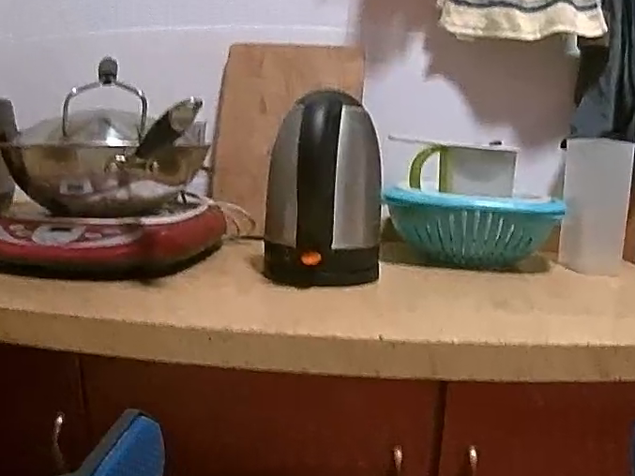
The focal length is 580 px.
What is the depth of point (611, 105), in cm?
98.0
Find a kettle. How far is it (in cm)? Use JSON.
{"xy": [324, 159], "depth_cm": 64.2}
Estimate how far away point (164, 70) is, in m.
1.010
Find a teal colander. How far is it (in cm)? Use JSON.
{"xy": [464, 231], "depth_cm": 81.9}
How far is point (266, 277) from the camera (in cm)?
70.8
